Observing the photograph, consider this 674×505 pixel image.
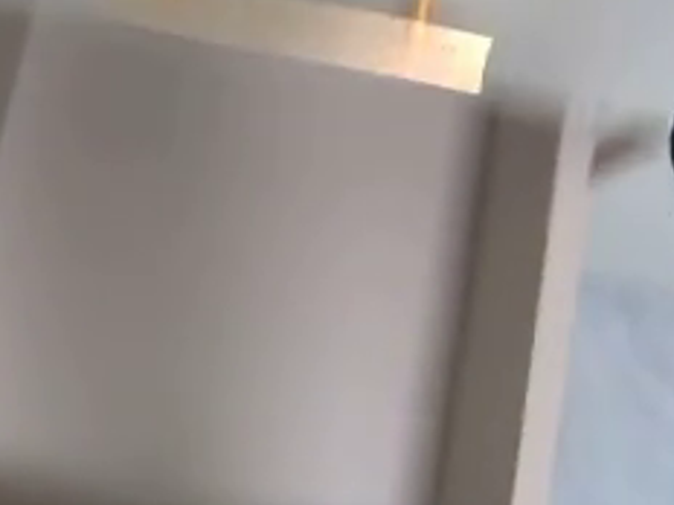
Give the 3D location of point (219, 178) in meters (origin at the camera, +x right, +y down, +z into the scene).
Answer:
(-0.082, -0.052, 0.650)

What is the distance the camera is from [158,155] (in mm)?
644

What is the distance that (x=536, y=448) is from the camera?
52.7cm

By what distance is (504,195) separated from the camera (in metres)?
0.628

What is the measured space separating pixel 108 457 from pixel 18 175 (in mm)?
191

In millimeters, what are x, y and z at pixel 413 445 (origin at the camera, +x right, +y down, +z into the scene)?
(48, 125, 649)

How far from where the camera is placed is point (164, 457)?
24.25 inches

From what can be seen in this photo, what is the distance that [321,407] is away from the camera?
0.641 metres

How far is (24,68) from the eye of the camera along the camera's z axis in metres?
0.606

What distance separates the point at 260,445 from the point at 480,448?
14.1cm

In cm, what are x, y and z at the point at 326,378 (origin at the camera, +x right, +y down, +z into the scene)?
(-0.9, 8.2, 64.6)

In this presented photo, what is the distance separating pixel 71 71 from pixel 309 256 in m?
0.207

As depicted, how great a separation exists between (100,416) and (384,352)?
0.629ft

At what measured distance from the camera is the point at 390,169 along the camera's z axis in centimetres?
67.3

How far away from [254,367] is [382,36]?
0.298m

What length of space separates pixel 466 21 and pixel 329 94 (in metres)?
0.251

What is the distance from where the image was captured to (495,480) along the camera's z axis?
55.4cm

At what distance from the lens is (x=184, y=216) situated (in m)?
0.643
